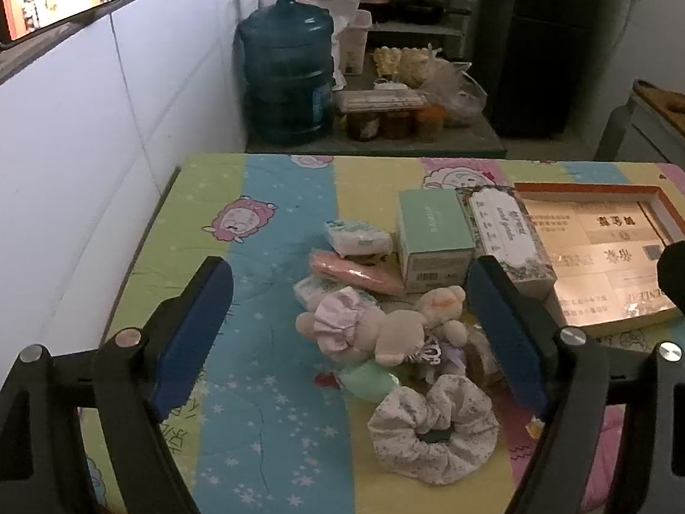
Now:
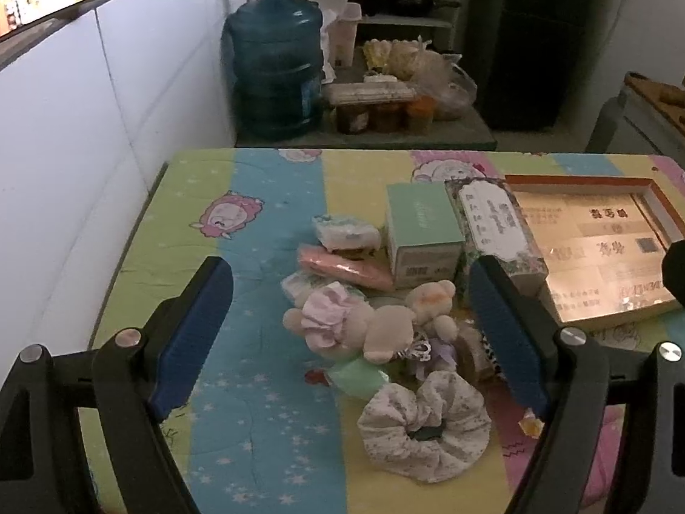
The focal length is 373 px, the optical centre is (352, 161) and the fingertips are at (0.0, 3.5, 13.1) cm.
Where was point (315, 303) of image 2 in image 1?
[327, 307]
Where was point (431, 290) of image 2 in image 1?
[442, 295]
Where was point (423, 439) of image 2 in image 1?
[432, 441]
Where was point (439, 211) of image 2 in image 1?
[450, 217]
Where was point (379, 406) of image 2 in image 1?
[389, 408]
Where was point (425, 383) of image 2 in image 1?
[435, 387]
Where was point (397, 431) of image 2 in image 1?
[406, 434]
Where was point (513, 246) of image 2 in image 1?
[522, 252]
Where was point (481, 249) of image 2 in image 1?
[491, 255]
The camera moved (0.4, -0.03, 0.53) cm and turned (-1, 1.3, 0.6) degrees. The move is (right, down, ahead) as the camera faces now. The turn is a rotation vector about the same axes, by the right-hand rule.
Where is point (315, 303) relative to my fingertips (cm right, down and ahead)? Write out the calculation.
In image 1: (327, 307)
Lens distortion: small
With the camera's turn undone = (327, 307) rotated by (1, -1.3, -0.6) degrees = (320, 300)
Shift in x = 320 - 315 = 5 px, too small to triangulate
Depth by eye: about 28.4 cm
Right of the camera: about -3.0 cm
Down from the camera: about 11.5 cm
From the fingertips = (right, down, depth) - fingertips = (-3.0, 11.5, 28.4) - (0.0, 3.5, 13.1) = (-3.0, 8.0, 15.3) cm
Would the fingertips close on that exact spot? no
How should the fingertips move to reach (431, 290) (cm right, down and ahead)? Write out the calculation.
In image 1: (442, 295)
Lens distortion: small
With the camera's turn undone = (442, 295) rotated by (1, -1.3, -0.6) degrees = (434, 286)
Shift in y = 286 - 290 = -4 px, too small to triangulate
Depth by eye: about 30.9 cm
Right of the camera: about 7.0 cm
Down from the camera: about 11.3 cm
From the fingertips = (right, down, depth) - fingertips = (7.0, 11.3, 30.9) - (0.0, 3.5, 13.1) = (7.0, 7.8, 17.8) cm
Would the fingertips close on that exact spot? no
